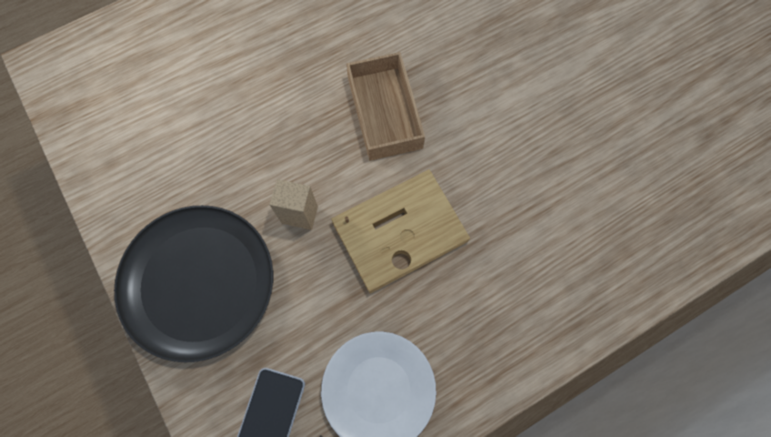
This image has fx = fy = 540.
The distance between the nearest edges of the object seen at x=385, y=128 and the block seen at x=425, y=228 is 4.8 cm.
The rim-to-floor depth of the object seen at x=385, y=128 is 4.5 cm.
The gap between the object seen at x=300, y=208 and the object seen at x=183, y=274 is 3.8 cm.
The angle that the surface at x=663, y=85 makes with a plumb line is 90°.
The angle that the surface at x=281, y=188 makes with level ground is 0°.
